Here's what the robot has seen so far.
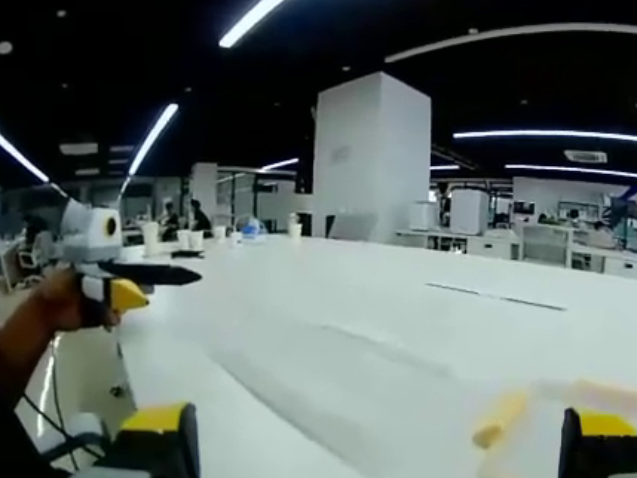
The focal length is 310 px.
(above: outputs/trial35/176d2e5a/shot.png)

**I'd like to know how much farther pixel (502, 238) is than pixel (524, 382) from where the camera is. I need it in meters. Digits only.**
1.97

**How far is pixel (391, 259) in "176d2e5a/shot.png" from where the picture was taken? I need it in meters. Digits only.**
1.00

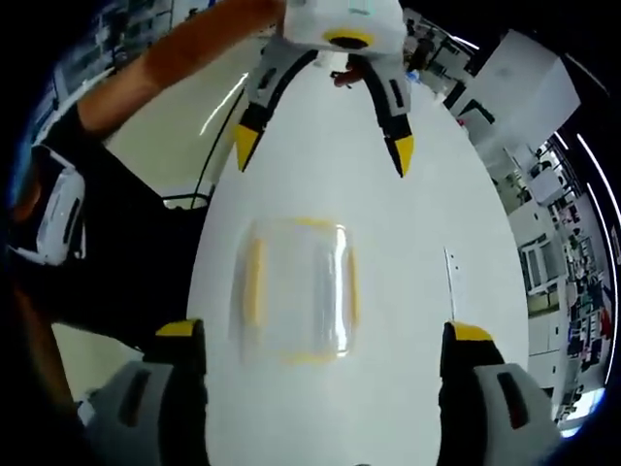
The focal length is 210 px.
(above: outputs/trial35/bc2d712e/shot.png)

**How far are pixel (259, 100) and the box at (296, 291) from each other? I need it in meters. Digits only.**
0.29

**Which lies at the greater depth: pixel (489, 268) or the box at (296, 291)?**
pixel (489, 268)

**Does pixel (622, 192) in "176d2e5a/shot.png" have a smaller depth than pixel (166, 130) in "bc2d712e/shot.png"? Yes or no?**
No

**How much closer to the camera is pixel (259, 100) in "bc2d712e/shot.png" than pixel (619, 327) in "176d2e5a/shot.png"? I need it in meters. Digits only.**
0.16

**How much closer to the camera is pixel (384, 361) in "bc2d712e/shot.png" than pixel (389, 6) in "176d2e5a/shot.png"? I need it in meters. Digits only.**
1.80

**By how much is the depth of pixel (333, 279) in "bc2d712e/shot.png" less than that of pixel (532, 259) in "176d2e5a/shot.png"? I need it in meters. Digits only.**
1.63

